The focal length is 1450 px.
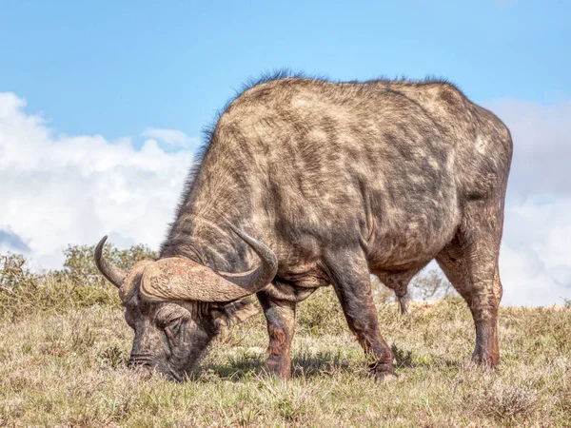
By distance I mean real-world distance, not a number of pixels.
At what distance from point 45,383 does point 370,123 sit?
4.31 meters

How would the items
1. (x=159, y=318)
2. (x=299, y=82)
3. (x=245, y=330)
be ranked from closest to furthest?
1. (x=159, y=318)
2. (x=299, y=82)
3. (x=245, y=330)

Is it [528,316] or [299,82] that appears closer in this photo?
[299,82]

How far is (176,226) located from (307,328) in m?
7.99

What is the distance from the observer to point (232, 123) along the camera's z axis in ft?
44.7

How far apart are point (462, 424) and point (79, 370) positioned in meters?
5.19

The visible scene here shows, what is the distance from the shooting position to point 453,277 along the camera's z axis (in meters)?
16.7

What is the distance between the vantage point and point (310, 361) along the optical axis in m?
15.4

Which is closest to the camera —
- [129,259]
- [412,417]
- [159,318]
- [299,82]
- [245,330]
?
[412,417]

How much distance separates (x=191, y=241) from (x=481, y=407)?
3.81 meters

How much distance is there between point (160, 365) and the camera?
12094mm

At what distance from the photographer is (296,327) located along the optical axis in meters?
21.2

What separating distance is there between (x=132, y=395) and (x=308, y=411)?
4.47 ft

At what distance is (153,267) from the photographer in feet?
40.1

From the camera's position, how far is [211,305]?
1264cm

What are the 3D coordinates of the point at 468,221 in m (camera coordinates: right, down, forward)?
(1.97, 0.08, 15.56)

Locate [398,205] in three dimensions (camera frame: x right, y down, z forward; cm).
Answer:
(109, -8, 1393)

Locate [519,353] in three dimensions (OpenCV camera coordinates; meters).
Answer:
(2.82, 1.68, 17.48)

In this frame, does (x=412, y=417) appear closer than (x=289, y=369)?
Yes

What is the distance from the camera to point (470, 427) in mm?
9500

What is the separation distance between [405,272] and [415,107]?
5.68 ft

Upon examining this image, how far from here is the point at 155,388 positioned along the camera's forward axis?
1080 cm
